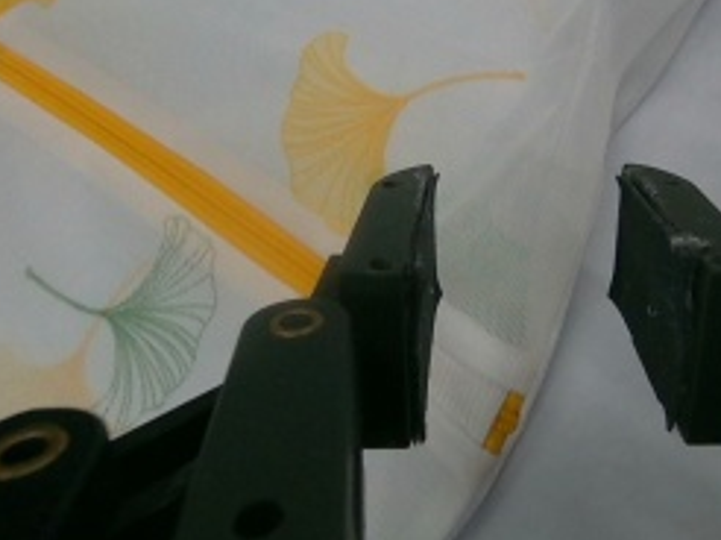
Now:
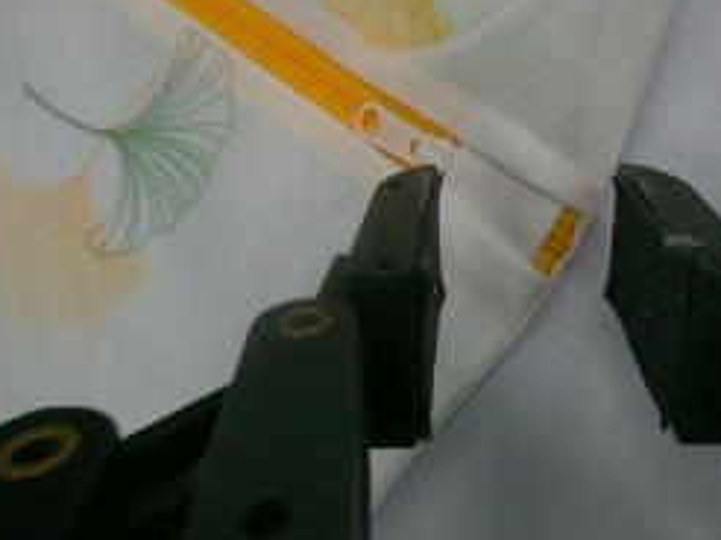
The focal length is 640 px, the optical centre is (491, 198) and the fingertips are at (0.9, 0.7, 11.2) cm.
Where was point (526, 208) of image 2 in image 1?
[475, 394]
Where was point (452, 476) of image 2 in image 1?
out of view
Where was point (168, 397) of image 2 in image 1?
out of view
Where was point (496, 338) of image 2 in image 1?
[456, 515]
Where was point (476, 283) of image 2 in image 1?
[439, 460]
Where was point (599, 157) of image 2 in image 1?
[539, 341]
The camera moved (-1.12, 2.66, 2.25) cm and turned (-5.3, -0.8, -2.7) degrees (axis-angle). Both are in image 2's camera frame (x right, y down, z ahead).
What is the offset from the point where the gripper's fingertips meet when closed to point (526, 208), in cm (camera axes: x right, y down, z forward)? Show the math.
Match in image 1: (475, 394)
Lens distortion: small
Corrected for the turn = (475, 394) rotated by (5.3, 0.8, 2.7) degrees = (477, 330)
Shift in y = 330 - 208 = 122 px
Pixels from centre = 330 - 198 = 132 px
Depth = (focal length · move down - pixels from centre · move ahead) / shift = (640 · 2.66 - 132 · 2.25) / 122 = (1702.4 - 297) / 122 = 1405.4 / 122 = 11.5 cm
Right of the camera = (x - centre x) · depth / focal length = (526 - 491) · 11.5 / 640 = 0.6 cm
Down from the camera = (y - centre y) · depth / focal length = (208 - 198) · 11.5 / 640 = 0.2 cm
From the fingertips = (right, down, depth) - fingertips = (0.6, 0.2, 11.5) - (0.9, 0.7, 11.2) = (-0.3, -0.5, 0.3) cm
Is that point where the fingertips would close? yes
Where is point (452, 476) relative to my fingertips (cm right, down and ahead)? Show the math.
Match in image 1: out of view, so can't triangulate
Depth ≈ 11.8 cm
Right of the camera = (x - centre x) · depth / focal length = (452 - 491) · 11.8 / 640 = -0.7 cm
Down from the camera = (y - centre y) · depth / focal length = (476 - 198) · 11.8 / 640 = 5.1 cm
From the fingertips = (right, down, depth) - fingertips = (-0.7, 5.1, 11.8) - (0.9, 0.7, 11.2) = (-1.6, 4.4, 0.6) cm
Is that point where the fingertips would close? no
